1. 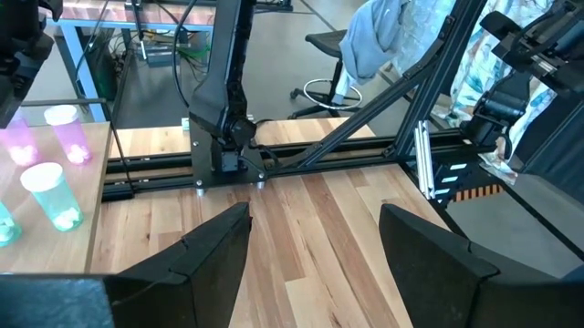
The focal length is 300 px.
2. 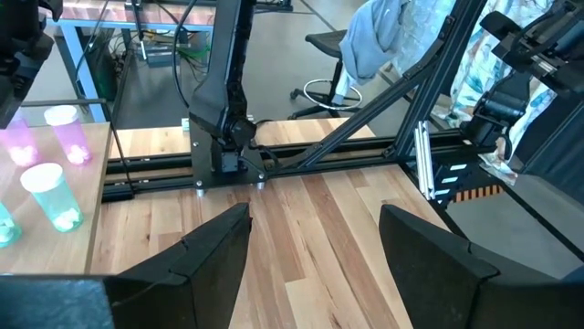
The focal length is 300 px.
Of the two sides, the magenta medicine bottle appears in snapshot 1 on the left.
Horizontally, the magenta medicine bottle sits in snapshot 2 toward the left.
